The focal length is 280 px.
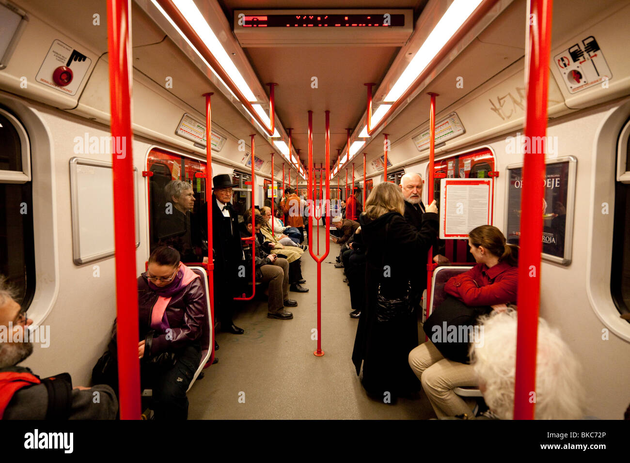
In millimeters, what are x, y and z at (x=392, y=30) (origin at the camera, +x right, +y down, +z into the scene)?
(527, -1361, 1870)

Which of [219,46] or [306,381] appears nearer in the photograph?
[219,46]

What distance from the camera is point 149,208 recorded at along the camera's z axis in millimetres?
3102

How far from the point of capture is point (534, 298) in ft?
2.38

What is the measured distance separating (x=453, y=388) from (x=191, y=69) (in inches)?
122

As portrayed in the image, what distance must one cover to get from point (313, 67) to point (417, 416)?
3.24 meters

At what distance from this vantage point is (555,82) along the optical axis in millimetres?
1877

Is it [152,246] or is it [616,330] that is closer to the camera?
[616,330]

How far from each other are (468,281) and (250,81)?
263 cm

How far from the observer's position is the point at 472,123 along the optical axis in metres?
3.15

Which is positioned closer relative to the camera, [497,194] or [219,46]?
[219,46]

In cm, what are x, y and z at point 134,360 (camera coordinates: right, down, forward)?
(-51, 37, 79)

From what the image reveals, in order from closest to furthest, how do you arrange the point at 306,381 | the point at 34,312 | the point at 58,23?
the point at 58,23 < the point at 34,312 < the point at 306,381

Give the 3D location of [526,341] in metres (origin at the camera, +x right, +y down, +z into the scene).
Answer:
(0.57, 0.30, 0.74)

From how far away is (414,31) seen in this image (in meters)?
1.90

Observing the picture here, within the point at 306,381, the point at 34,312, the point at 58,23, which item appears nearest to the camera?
the point at 58,23

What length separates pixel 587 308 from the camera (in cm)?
190

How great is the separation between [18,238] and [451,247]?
425 cm

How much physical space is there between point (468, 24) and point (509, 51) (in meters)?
0.54

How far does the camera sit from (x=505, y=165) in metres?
2.95

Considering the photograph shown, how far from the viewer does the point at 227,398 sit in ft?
8.28

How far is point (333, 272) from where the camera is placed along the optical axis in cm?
691

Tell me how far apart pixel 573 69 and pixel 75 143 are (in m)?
3.41
